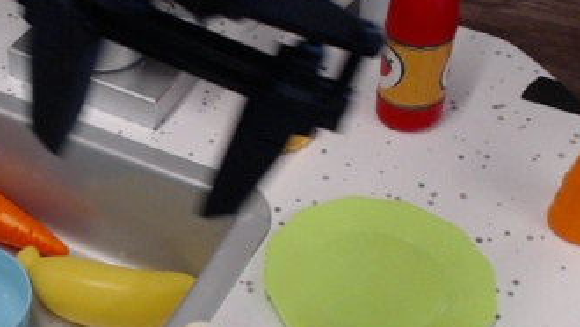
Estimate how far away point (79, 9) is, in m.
0.277
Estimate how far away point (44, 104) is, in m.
0.296
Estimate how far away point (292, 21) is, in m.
0.268
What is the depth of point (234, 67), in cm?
28.4
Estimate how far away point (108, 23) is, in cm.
28.7
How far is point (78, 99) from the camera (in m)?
0.316
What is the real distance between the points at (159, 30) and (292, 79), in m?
0.038
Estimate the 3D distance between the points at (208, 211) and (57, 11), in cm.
7.1
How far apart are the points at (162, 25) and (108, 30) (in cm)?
1.5
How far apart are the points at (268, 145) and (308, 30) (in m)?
0.032
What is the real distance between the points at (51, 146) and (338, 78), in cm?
8.3
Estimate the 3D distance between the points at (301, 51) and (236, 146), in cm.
3.0
